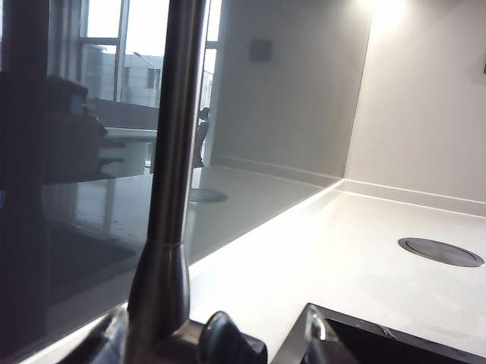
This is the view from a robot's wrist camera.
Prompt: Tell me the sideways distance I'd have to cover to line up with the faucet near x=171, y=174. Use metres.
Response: 0.04 m to the left

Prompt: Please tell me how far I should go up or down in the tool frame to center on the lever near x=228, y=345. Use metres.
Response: 0.05 m down

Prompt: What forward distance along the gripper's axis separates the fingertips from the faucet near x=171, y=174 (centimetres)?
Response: 11 cm

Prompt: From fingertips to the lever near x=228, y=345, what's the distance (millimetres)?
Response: 61 mm

